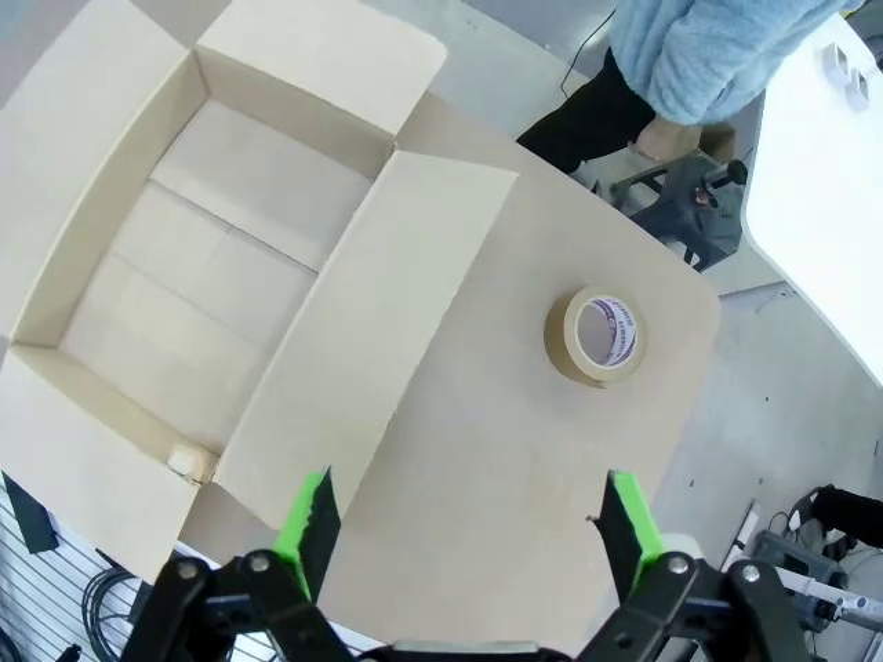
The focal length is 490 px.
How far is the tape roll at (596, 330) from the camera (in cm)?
55.2
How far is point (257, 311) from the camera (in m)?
0.492
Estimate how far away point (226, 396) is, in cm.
47.6
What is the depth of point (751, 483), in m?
1.741
